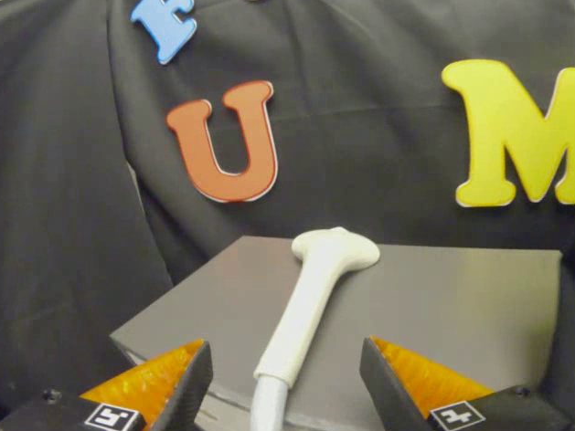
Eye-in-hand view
> Give the 3D distance separating the point at x=77, y=336 and the point at x=421, y=112.
[A] 36.5 inches [B] 62.9 inches
A
> Give the 3D distance separating the point at x=420, y=364 and the point at x=450, y=235.
[A] 28.0 inches [B] 12.5 inches [C] 18.7 inches
C
> Give the 3D distance separating the point at x=275, y=230 and the point at x=218, y=144.
[A] 4.5 inches [B] 9.8 inches
B
> Find the depth of the point at x=275, y=230.
[A] 25.2 inches [B] 46.8 inches
A
> What depth would a depth sensor at the camera report for the point at x=218, y=144?
[A] 23.9 inches [B] 35.0 inches [C] 51.2 inches
A
